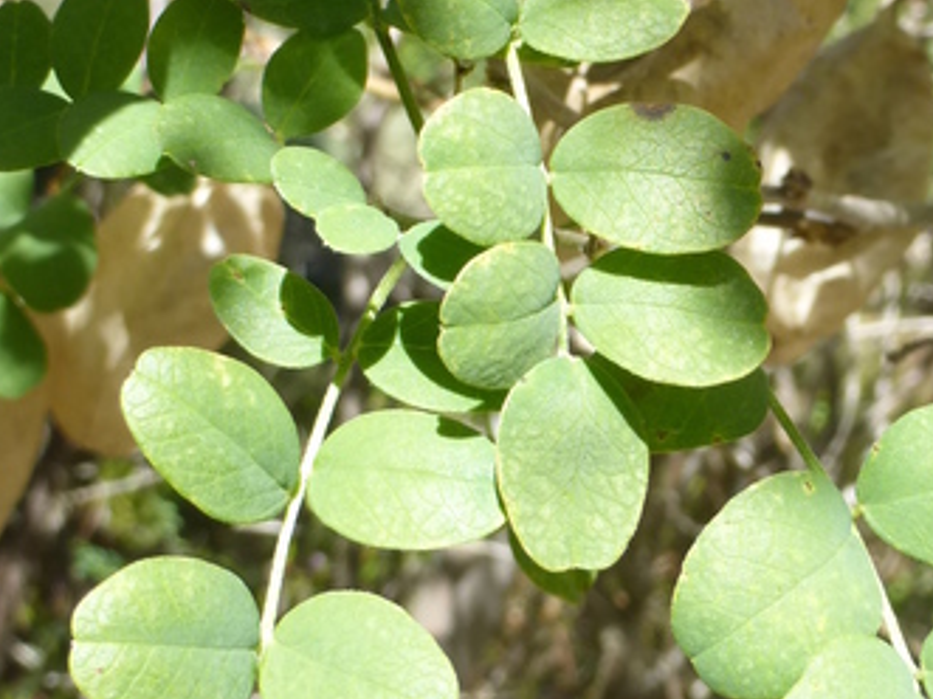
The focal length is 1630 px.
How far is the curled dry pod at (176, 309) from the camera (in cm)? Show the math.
Edges: (247, 185), (79, 446)
Physical size ~ 4.0 cm
Size in pixels = sqrt((247 - 79)**2 + (446 - 185)**2) = 310 px
Depth = focal length * physical size / size in pixels = 1630 * 4.0 / 310 = 21.0 cm
